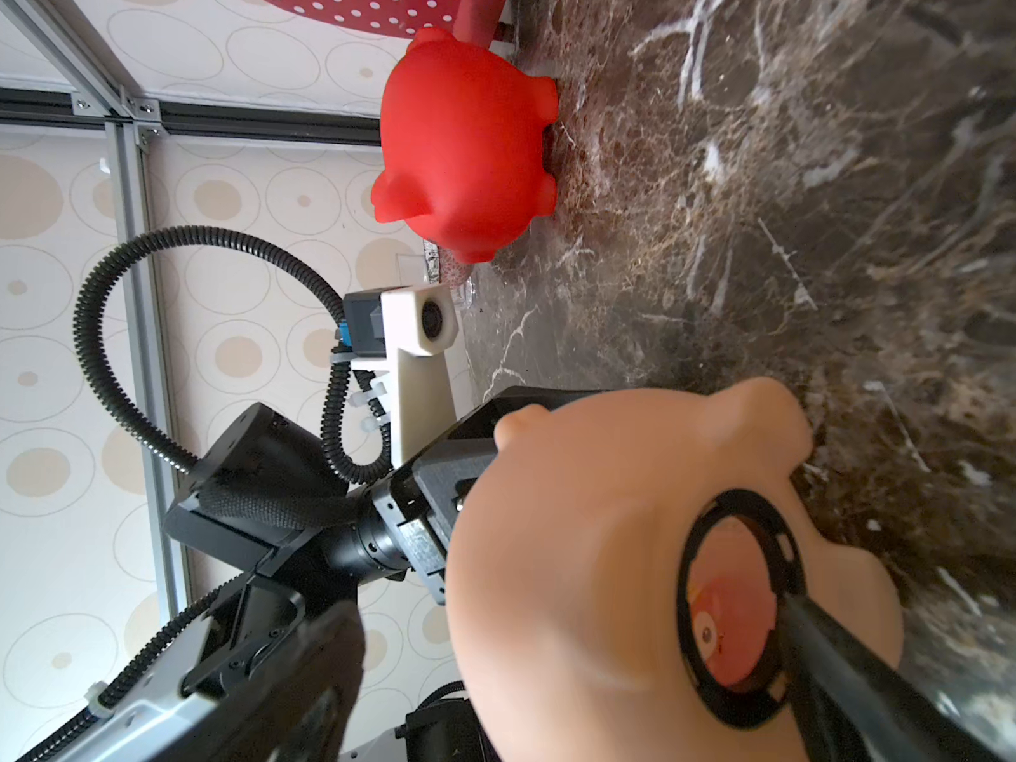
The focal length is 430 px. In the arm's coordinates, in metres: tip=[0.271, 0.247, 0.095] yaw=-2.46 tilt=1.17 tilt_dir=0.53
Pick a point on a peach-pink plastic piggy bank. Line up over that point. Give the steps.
Peach-pink plastic piggy bank: at (542, 557)
Where the gripper would land: (574, 622)
Error right in the picture ≈ 0.000 m
Error up in the picture ≈ 0.018 m
Picture right, in the arm's axes = (cos(yaw), sin(yaw)) = (cos(-2.46), sin(-2.46)) = (-0.777, -0.630)
Picture up, in the arm's axes = (-sin(yaw), cos(yaw)) = (0.630, -0.777)
Move = error right · picture right + error up · picture up = 0.000 · (-0.777, -0.630) + 0.018 · (0.630, -0.777) = (0.011, -0.014) m
Goal = tip + move = (0.271, 0.247) + (0.011, -0.014) = (0.282, 0.233) m
Distance to move = √(0.011² + (-0.014)²) = 0.018 m
Lined up before the move (within 0.02 m)? 0.018 < 0.02, so yes
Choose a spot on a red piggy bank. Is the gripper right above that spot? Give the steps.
Red piggy bank: at (466, 183)
Where the gripper would land: (574, 622)
Error right in the picture ≈ -0.204 m
Error up in the picture ≈ 0.099 m
Picture right, in the arm's axes = (cos(yaw), sin(yaw)) = (cos(-2.46), sin(-2.46)) = (-0.777, -0.630)
Picture up, in the arm's axes = (-sin(yaw), cos(yaw)) = (0.630, -0.777)
Move = error right · picture right + error up · picture up = -0.204 · (-0.777, -0.630) + 0.099 · (0.630, -0.777) = (0.221, 0.052) m
Goal = tip + move = (0.271, 0.247) + (0.221, 0.052) = (0.492, 0.299) m
Distance to move = √(0.221² + 0.052²) = 0.227 m
Lined up (within 0.02 m)? 0.227 ≥ 0.02, so no
